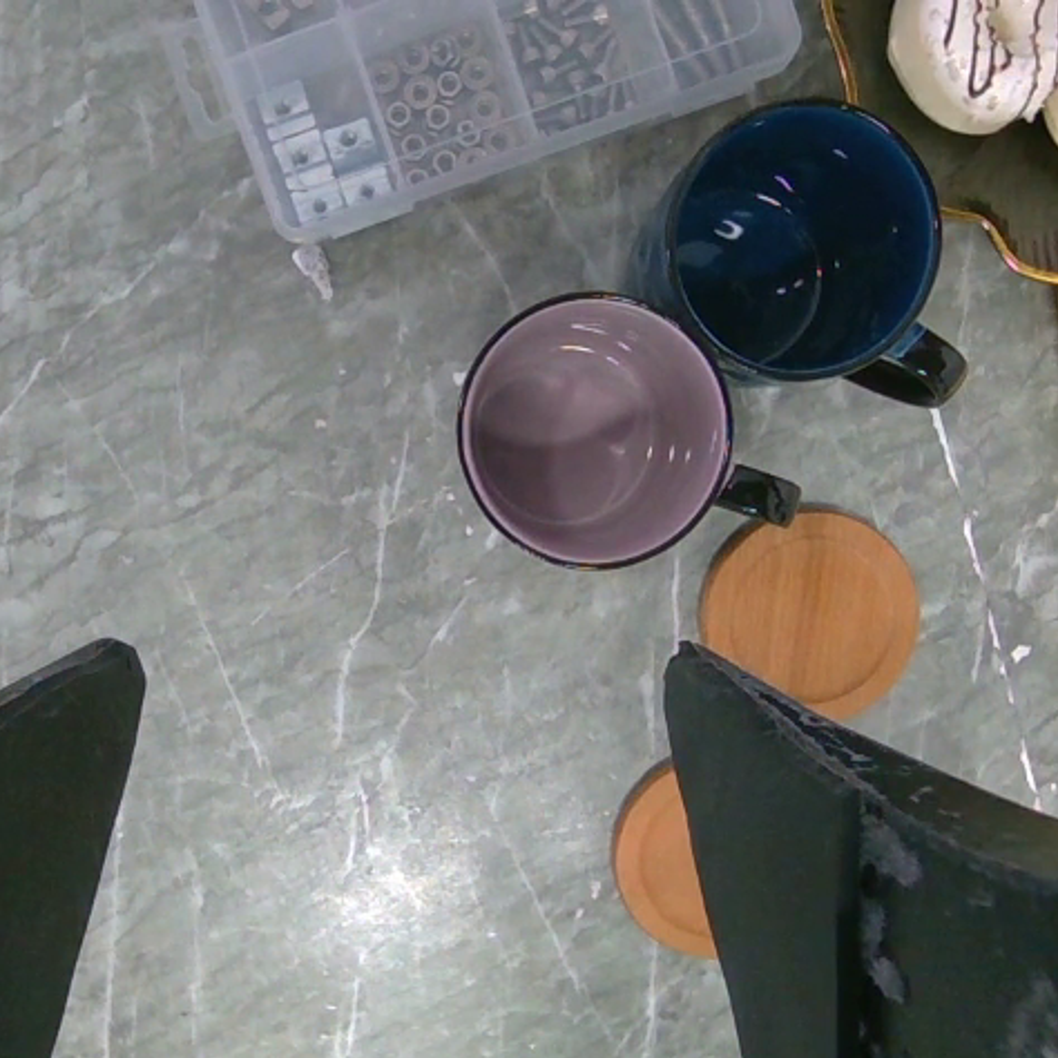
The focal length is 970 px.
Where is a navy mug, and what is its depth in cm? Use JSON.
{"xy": [789, 246], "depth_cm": 38.0}
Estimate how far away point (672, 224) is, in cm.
30.6
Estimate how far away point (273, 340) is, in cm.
39.1
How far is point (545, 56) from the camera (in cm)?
34.7
